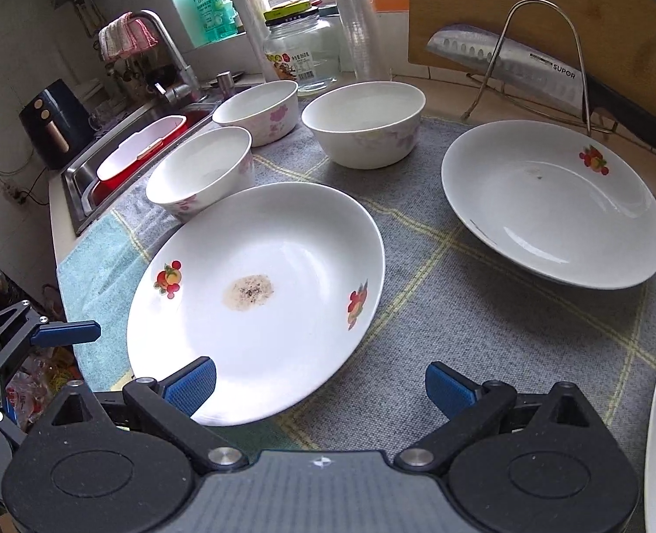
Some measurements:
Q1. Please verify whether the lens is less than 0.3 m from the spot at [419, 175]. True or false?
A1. True.

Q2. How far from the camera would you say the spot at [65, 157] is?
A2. 0.784 m.

